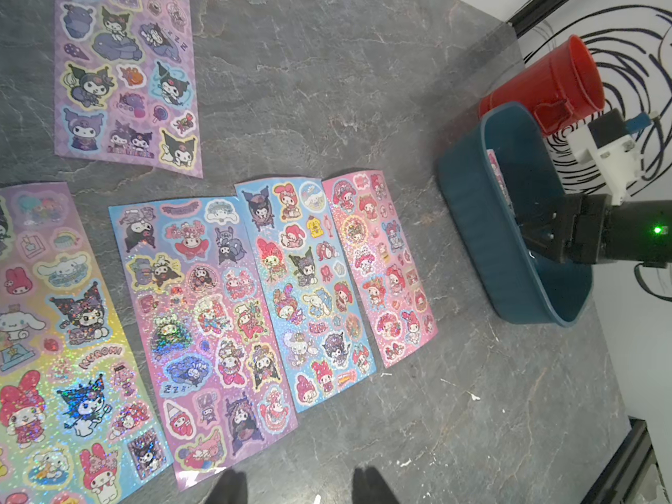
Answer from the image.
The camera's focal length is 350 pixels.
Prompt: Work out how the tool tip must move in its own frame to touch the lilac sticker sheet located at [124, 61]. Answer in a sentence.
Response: 11.8 centimeters to the left, 11.1 centimeters up and 21.4 centimeters forward to get there.

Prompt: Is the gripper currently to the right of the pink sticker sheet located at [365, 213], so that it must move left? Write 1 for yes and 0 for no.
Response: 0

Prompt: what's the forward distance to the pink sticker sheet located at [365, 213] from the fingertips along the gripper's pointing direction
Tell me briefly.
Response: 25.8 centimeters in the pointing direction.

